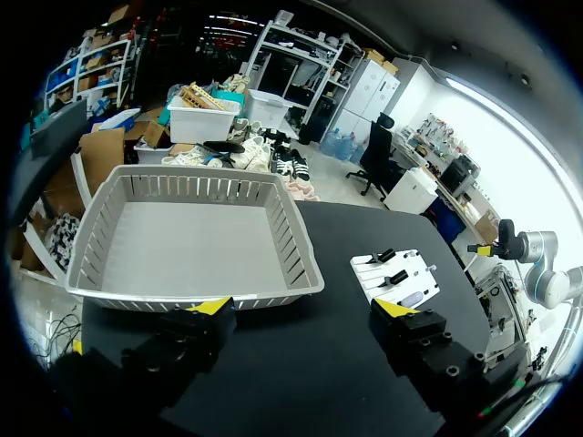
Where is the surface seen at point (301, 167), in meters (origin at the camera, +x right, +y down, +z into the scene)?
(-0.020, -0.326, 0.969)

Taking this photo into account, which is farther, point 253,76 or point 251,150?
point 253,76

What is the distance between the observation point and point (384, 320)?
0.292 ft

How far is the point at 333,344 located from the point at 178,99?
1225 millimetres

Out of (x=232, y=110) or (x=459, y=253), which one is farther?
(x=459, y=253)

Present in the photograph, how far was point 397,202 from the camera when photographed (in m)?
2.353

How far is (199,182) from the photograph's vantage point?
308 millimetres

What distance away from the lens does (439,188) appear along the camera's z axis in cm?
226.3

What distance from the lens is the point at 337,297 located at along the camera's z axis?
1.064 feet

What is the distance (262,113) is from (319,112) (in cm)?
207.8

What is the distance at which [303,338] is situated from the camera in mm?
251

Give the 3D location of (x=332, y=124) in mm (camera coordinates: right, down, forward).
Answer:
(487, -1826, 2961)

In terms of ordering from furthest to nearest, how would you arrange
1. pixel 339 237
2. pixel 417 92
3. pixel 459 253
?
pixel 417 92
pixel 459 253
pixel 339 237

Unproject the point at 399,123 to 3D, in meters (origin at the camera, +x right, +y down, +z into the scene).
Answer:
(1.896, -2.130, 3.094)

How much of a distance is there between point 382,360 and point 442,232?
2880mm

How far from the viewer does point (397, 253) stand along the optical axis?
0.477 meters

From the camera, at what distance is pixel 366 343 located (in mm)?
277

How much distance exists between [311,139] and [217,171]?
3.195m

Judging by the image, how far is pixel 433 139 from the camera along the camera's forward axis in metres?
2.725

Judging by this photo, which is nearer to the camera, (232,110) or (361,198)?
(232,110)

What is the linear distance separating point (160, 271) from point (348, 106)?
344.0 centimetres

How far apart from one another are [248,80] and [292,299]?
1.627 m

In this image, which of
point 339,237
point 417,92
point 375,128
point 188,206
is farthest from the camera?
point 417,92
